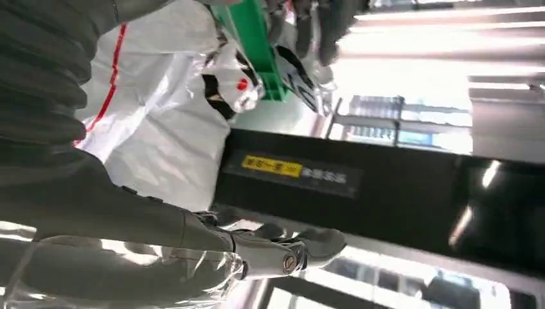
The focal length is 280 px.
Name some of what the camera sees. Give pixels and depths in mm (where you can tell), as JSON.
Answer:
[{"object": "parcel", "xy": [173, 116], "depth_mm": 415}, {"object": "crate", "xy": [254, 38]}]

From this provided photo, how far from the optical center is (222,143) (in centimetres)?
44.9
